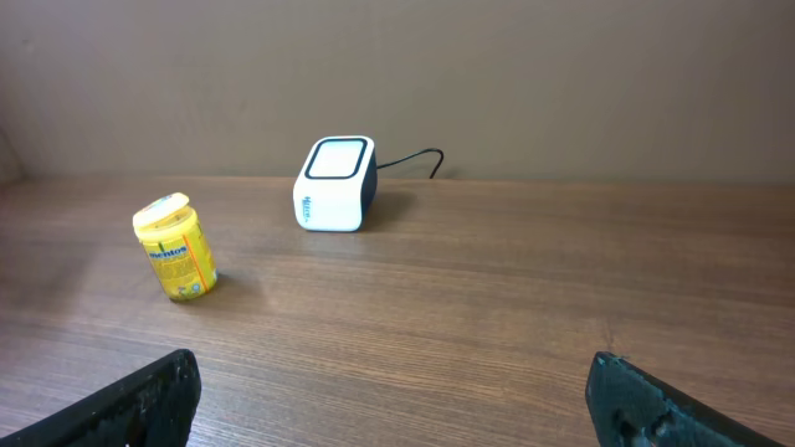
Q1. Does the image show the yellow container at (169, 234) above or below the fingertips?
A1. above

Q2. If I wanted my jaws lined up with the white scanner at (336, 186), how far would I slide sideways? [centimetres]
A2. 7.4 cm left

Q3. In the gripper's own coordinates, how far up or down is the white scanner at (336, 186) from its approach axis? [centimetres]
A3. 9.5 cm down

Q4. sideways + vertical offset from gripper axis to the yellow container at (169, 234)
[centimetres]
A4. 21.6 cm left / 9.8 cm down

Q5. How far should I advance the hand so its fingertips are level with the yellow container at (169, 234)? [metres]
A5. about 0.270 m

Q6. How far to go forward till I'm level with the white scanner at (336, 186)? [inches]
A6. about 15.6 in

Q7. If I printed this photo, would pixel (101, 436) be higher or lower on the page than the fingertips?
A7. lower

